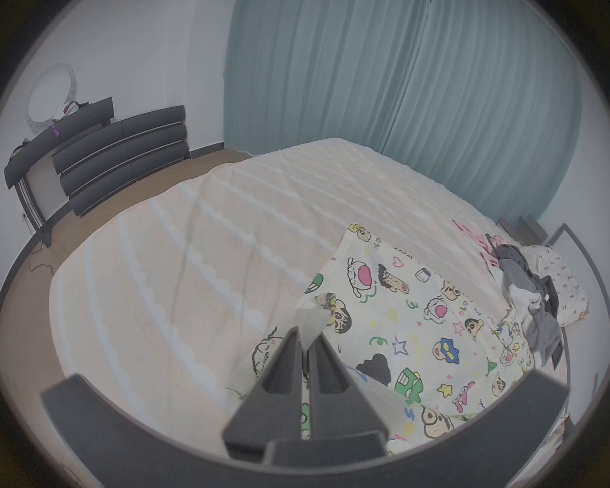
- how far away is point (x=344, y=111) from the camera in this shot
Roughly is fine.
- Roughly 105 cm from the viewpoint.
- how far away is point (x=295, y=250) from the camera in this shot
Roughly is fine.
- Roughly 24 cm from the viewpoint.
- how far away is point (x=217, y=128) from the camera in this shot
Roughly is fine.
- Roughly 145 cm from the viewpoint.
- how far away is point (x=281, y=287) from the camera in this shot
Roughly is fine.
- Roughly 20 cm from the viewpoint.
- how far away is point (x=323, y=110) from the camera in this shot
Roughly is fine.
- Roughly 111 cm from the viewpoint.
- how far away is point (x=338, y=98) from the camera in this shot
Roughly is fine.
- Roughly 100 cm from the viewpoint.
